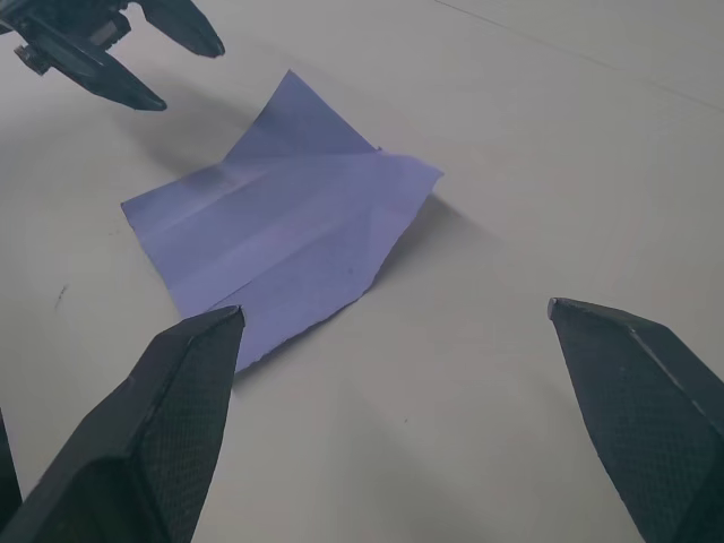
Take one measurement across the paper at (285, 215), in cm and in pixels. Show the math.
Actual size ≈ 13.7 cm
Edge pixels: (175, 302), (372, 147)
Apparent size = √((372 − 175)² + (302 − 147)²) = 251 px
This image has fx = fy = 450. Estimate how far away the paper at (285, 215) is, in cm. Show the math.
Distance = focal length × actual size ÷ apparent size = 450 × 13.7 ÷ 251 = 24.6 cm
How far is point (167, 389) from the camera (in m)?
0.06
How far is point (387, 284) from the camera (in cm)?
20.8
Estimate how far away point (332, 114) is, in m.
0.27
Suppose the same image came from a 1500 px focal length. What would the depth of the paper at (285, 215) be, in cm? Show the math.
Distance = focal length × actual size ÷ apparent size = 1500 × 13.7 ÷ 251 = 81.9 cm
